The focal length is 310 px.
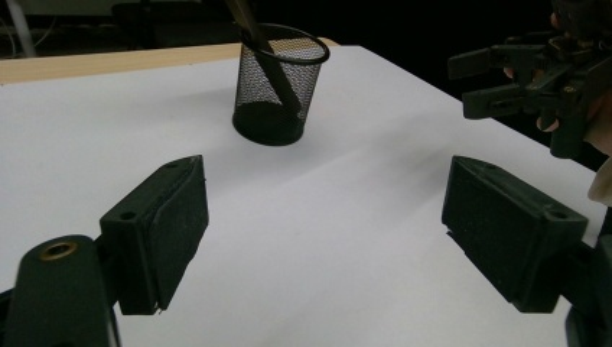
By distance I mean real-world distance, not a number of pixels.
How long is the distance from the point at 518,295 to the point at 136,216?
0.090 metres

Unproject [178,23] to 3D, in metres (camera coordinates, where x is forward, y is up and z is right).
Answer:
(1.085, 0.521, -0.445)

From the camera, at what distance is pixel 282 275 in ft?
0.742

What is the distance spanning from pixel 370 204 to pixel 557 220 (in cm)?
23.9

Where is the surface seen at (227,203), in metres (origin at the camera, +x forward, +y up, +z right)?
(0.264, -0.025, -0.066)

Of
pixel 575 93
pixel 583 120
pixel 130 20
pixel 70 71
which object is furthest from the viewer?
pixel 130 20

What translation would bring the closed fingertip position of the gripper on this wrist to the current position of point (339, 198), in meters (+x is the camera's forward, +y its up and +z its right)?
(0.190, -0.022, 0.023)

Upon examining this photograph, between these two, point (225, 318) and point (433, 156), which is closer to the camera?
point (225, 318)

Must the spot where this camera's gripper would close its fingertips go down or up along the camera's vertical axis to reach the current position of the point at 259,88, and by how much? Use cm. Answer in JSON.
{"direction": "up", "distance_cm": 8.2}

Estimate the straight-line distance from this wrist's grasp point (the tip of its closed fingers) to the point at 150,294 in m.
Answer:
0.066

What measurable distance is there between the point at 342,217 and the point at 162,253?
0.729ft

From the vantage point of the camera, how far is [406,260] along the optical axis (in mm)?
263

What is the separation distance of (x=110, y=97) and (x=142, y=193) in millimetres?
319

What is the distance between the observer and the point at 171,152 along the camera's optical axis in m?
0.293

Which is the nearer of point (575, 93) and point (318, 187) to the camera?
point (575, 93)

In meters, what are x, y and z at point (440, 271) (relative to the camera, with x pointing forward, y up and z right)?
(0.263, -0.082, 0.114)

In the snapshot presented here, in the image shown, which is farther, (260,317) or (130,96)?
(130,96)

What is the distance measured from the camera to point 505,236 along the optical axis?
0.253 feet

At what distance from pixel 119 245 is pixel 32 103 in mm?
331

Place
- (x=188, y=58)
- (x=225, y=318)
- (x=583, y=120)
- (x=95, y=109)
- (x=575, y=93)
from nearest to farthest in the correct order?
(x=225, y=318)
(x=575, y=93)
(x=583, y=120)
(x=95, y=109)
(x=188, y=58)

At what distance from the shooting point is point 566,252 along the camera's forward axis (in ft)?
0.225

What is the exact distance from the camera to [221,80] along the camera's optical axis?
0.419 meters

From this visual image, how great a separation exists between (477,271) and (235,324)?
20.8 centimetres

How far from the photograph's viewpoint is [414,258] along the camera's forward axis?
0.267 m

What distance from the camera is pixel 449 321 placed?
0.753 feet

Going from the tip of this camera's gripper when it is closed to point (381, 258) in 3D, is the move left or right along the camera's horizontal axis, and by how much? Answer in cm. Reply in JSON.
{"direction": "right", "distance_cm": 5.3}

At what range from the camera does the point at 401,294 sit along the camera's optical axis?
0.237 metres
